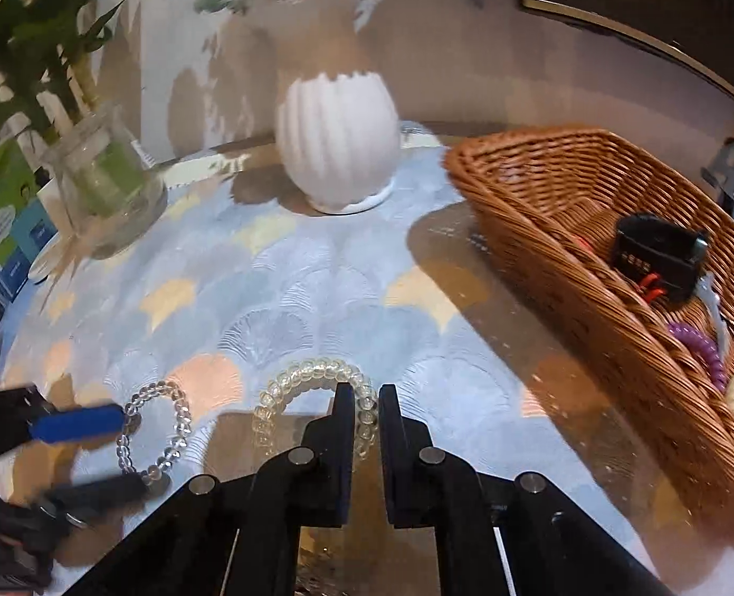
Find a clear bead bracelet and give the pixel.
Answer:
(178, 412)

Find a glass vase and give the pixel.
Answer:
(104, 196)

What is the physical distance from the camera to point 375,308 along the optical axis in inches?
7.12

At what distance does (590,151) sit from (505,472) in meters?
0.242

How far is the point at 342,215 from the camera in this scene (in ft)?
0.810

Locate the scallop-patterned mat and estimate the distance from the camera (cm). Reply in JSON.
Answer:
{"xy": [315, 287], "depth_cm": 19.9}

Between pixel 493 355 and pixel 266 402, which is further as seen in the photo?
pixel 493 355

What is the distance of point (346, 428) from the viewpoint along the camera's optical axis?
0.091 metres

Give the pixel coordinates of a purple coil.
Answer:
(701,349)

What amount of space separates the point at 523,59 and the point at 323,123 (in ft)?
0.758

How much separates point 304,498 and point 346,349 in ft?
0.338

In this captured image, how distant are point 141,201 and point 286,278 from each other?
25.0cm

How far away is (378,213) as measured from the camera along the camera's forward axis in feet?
0.792

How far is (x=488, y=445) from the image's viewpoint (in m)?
0.121

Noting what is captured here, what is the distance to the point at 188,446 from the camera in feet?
0.453

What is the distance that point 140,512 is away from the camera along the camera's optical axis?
11.1cm

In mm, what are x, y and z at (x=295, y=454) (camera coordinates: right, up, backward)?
(-19, -41, -76)

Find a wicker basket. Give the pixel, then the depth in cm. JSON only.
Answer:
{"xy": [527, 212], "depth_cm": 11.7}

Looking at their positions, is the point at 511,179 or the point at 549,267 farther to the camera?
the point at 511,179

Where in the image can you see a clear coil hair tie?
(294, 375)

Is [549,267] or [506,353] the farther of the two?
[506,353]

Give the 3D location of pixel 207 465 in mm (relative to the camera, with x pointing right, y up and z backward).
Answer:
(-79, -82, -131)

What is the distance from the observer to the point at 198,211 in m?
0.298
